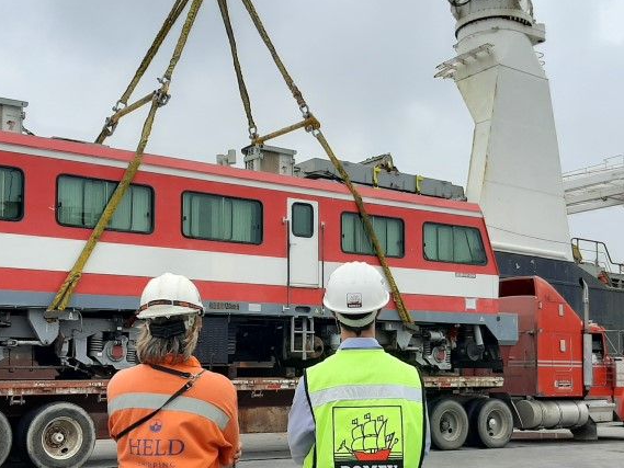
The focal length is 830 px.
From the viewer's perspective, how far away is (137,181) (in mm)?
11562

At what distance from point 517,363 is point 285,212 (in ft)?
21.3

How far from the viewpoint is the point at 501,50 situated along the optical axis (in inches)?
961

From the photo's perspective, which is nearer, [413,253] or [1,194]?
[1,194]

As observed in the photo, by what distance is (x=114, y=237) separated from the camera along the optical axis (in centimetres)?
1128

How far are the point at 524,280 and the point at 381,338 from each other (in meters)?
4.01

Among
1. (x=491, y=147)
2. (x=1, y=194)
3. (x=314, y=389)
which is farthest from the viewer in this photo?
(x=491, y=147)

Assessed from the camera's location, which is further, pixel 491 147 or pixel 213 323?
pixel 491 147

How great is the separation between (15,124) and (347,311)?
32.2 ft

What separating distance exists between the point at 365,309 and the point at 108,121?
951cm

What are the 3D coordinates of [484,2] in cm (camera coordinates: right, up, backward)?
(498, 669, -2486)

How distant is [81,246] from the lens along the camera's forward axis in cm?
1104

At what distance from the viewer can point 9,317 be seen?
10.7 meters

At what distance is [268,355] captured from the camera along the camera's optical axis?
45.6 ft

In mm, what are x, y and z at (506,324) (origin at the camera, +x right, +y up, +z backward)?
(3686, -1741, -15846)

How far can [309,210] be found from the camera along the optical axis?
1334 centimetres

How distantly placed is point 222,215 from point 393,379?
32.1ft

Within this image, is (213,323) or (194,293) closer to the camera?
(194,293)

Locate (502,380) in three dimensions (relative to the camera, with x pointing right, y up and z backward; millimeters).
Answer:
(3564, -2755, -15502)

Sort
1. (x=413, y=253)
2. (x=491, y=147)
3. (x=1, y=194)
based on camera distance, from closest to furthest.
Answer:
(x=1, y=194) < (x=413, y=253) < (x=491, y=147)

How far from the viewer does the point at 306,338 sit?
13.3 metres

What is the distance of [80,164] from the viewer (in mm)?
11185

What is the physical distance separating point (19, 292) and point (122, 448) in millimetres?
8356
